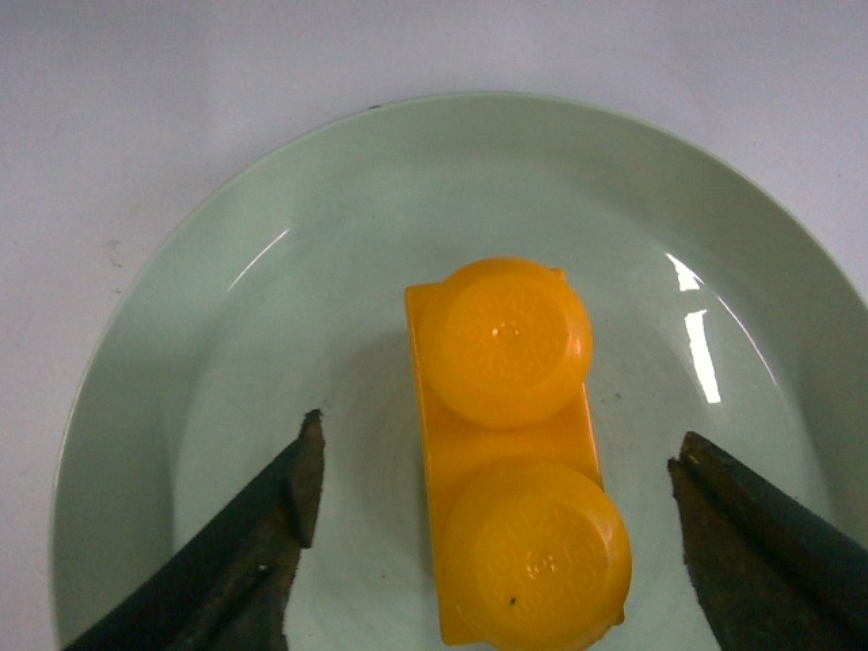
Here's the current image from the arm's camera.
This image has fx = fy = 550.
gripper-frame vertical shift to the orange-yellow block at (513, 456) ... Up by 0.9 centimetres.
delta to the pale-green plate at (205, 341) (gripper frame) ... Left by 6.6 centimetres; up by 0.4 centimetres; forward by 3.8 centimetres.
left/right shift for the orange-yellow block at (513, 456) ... Right by 0.2 centimetres.
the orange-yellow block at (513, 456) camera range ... 8.8 centimetres.
